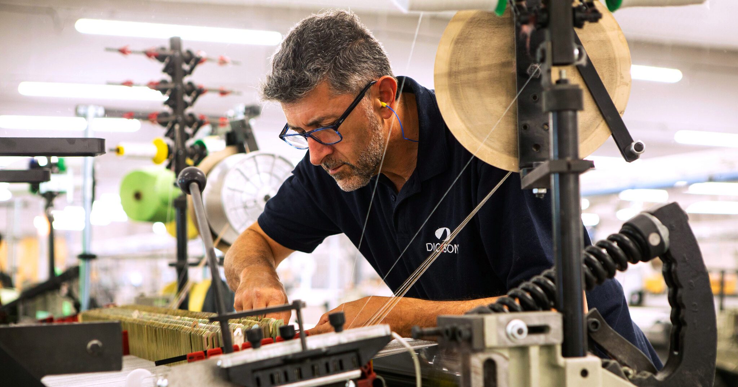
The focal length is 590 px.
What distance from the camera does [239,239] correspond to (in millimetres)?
1819

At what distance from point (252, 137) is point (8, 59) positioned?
3629 millimetres

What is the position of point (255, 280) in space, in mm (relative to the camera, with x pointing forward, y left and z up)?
(1514, 294, -226)

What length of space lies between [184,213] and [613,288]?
204 cm

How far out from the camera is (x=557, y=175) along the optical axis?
2.08ft

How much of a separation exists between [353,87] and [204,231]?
24.8 inches

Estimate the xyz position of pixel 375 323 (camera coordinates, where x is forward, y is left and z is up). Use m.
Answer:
(1.12, -0.01, -0.25)

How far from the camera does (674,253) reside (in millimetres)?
717

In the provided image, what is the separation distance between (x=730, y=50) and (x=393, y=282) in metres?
5.53

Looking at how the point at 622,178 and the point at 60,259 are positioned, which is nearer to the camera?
the point at 622,178

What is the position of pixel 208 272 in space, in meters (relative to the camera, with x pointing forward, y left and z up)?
(3.16, 0.86, -0.43)

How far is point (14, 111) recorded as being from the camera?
20.5 feet

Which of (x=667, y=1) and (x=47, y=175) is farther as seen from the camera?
(x=47, y=175)

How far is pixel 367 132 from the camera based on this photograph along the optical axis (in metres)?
1.36

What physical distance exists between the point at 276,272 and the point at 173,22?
11.4 ft

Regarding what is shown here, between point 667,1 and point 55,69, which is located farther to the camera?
point 55,69

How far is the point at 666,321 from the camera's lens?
205 inches

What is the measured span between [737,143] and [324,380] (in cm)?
865

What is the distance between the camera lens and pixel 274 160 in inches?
97.0

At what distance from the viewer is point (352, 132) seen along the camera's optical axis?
4.41 ft

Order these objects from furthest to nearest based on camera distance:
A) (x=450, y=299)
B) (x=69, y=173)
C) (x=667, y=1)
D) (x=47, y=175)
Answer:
(x=69, y=173)
(x=450, y=299)
(x=47, y=175)
(x=667, y=1)

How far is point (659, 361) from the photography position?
1.03 meters

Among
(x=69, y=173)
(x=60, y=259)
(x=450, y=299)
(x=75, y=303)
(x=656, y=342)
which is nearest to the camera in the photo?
(x=450, y=299)
